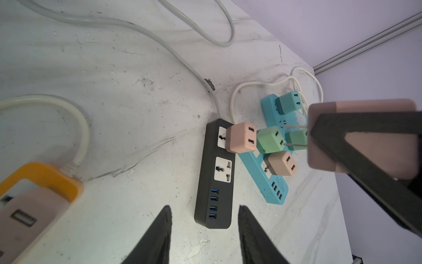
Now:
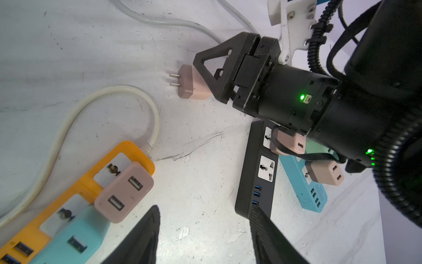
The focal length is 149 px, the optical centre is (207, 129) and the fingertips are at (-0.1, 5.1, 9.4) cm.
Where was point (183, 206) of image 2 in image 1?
[129, 228]
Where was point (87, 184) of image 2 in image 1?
out of view
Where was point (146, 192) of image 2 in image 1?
[49, 225]
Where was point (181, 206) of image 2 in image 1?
[126, 228]
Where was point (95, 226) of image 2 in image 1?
out of view
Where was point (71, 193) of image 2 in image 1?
out of view
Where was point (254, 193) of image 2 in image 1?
[211, 197]
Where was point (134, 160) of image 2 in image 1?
[43, 186]
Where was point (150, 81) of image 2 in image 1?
[76, 88]
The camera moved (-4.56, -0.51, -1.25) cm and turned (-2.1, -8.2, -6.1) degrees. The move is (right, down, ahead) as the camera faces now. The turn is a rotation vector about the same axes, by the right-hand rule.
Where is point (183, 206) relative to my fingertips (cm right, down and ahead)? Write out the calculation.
In image 1: (129, 228)
Lens distortion: small
Without the rotation = (129, 228) rotated by (2.1, 8.2, 6.1) degrees = (147, 207)
Parallax in x = 147 - 183 = -36 px
Pixels from centre = 147 - 207 = -60 px
Depth = (focal length · move right - pixels from centre · move ahead) / parallax = (149 · (-4.56) - (-60) · (-1.25)) / (-36) = (-679.44 - 75) / (-36) = -754.44 / (-36) = 21.0 cm
Right of the camera ≈ -3.4 cm
Down from the camera ≈ 10.0 cm
Offset = (right, down, depth) - fingertips = (-3.4, 10.0, 21.0) - (-0.1, 5.1, 9.4) = (-3.3, 4.9, 11.6) cm
Between the fingers? no
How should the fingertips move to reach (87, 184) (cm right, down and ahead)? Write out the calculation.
In image 1: out of view, so can't triangulate
Estimated depth ≈ 14.3 cm
Right of the camera ≈ -11.6 cm
Down from the camera ≈ 4.9 cm
Offset = (right, down, depth) - fingertips = (-11.6, 4.9, 14.3) - (-0.1, 5.1, 9.4) = (-11.5, -0.2, 4.9) cm
Between the fingers? no
